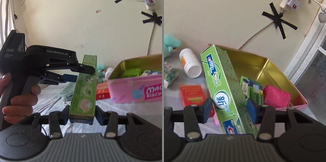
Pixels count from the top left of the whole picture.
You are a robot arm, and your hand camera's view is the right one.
farther object (the tissue pack at (164, 74) | the pink biscuit tin at (295, 91)): pink biscuit tin
the toothpaste box at (222, 87) distance from lens (mm): 139
the white bottle at (190, 63) physical width (mm): 50
camera proximity the pink packet at (276, 97) vs the red box at (192, 95): red box
